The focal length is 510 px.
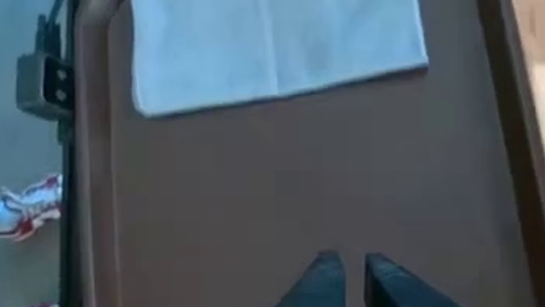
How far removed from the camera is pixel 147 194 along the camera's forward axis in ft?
1.413

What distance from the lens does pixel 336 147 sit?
0.396m

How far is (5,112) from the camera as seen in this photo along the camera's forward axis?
5.199 feet

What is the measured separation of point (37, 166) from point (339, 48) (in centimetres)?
132.8

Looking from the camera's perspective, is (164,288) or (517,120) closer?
(517,120)

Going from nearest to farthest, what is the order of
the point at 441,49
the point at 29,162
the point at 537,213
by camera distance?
the point at 537,213 < the point at 441,49 < the point at 29,162

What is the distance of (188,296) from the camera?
1.318ft

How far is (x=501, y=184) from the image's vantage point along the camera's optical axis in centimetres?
35.6

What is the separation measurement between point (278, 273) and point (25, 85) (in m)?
0.251

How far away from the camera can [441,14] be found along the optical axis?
397mm

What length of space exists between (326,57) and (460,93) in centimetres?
10.7

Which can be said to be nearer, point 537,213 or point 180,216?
point 537,213

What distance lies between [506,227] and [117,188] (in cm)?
31.0

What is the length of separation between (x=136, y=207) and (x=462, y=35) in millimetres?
295

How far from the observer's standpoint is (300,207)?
15.50 inches

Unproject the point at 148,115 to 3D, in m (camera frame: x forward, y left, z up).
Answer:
(0.441, 0.103, 0.031)

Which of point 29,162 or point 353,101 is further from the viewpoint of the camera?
point 29,162

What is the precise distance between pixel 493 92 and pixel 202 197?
240 millimetres

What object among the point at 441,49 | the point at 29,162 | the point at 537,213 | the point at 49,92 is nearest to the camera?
the point at 537,213

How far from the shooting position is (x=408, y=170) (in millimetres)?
377

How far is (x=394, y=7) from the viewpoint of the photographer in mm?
400

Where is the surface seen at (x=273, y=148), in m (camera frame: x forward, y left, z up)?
(0.410, -0.002, 0.003)

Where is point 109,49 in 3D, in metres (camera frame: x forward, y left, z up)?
(0.469, 0.143, 0.091)
